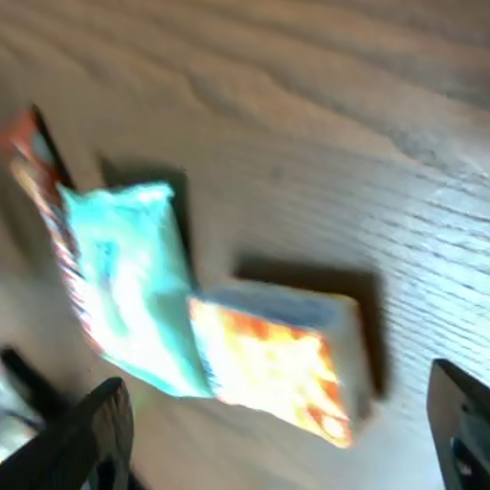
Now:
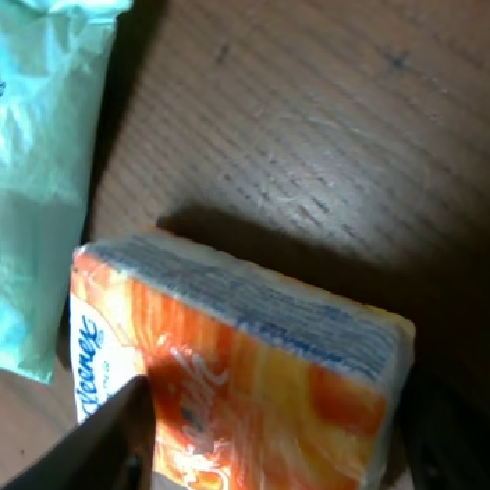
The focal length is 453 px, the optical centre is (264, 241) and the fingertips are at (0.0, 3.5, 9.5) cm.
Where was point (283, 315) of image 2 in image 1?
[284, 309]
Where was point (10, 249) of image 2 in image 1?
[165, 322]
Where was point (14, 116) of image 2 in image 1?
[143, 258]
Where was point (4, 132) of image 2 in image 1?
[142, 267]
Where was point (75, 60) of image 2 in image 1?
[158, 224]
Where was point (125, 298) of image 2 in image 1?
[216, 319]
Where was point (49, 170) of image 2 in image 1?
[166, 276]
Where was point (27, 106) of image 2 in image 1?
[147, 252]
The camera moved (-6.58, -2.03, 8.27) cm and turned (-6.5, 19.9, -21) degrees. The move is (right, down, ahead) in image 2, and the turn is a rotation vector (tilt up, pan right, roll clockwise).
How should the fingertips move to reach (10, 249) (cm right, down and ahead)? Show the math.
Match in image 1: (165, 322)
Lens distortion: small
Corrected for the turn = (165, 322) rotated by (6.5, -19.9, 21) degrees = (-34, 201)
Parallax in y = 201 - 249 = -48 px
Pixels from centre = 201 - 241 = -40 px
Depth = (focal length * move down - pixels from centre * move ahead) / parallax = (453 * (-2.03) - (-40) * 8.27) / (-48) = (-919.59 - (-330.8)) / (-48) = -588.79 / (-48) = 12.3 cm
Right of the camera = (x - centre x) * depth / focal length = (10 - 264) * 12.3 / 453 = -6.9 cm
Down from the camera = (y - centre y) * depth / focal length = (249 - 241) * 12.3 / 453 = 0.2 cm
Offset = (right, down, depth) - fingertips = (-6.9, 0.2, 12.3) - (0.0, 3.5, 9.5) = (-6.9, -3.3, 2.8) cm
Would closing now pinch that exact spot? no
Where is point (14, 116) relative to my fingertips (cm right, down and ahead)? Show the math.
Match in image 1: (143, 258)
Lens distortion: small
Corrected for the turn = (143, 258) rotated by (6.5, -19.9, 21) degrees = (-37, 120)
Parallax in x = -37 - 14 = -51 px
Pixels from centre = -37 - 264 = -301 px
Depth = (focal length * move right - pixels from centre * move ahead) / parallax = (453 * (-6.58) - (-301) * 8.27) / (-51) = (-2980.74 - (-2489.27)) / (-51) = -491.47 / (-51) = 9.6 cm
Right of the camera = (x - centre x) * depth / focal length = (14 - 264) * 9.6 / 453 = -5.3 cm
Down from the camera = (y - centre y) * depth / focal length = (116 - 241) * 9.6 / 453 = -2.6 cm
Offset = (right, down, depth) - fingertips = (-5.3, -2.6, 9.6) - (0.0, 3.5, 9.5) = (-5.3, -6.1, 0.1) cm
Would closing now pinch that exact spot? no
